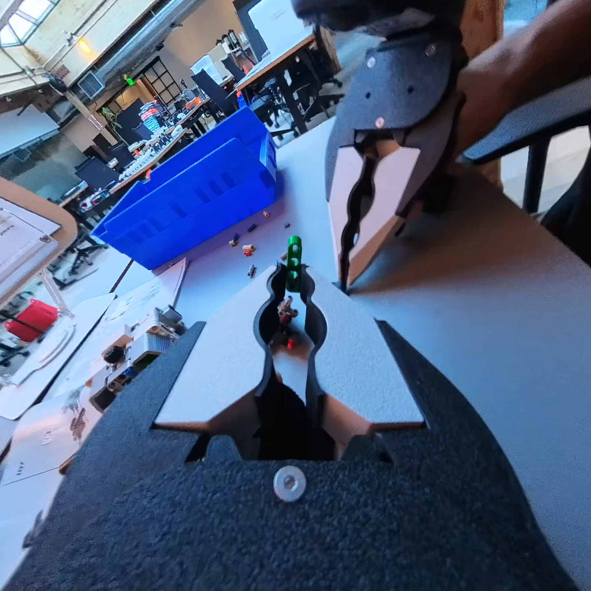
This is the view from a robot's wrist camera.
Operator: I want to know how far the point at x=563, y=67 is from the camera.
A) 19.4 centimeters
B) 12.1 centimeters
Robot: A) 19.4 centimeters
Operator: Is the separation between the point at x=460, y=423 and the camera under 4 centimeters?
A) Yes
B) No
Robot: B) No
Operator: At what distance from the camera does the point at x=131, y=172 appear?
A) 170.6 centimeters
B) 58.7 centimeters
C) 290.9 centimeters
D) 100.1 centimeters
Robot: C) 290.9 centimeters
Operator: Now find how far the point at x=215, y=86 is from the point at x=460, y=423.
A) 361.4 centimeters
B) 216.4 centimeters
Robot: A) 361.4 centimeters
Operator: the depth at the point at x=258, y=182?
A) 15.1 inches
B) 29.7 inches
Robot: A) 15.1 inches
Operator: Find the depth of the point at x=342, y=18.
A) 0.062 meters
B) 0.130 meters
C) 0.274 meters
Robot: B) 0.130 meters
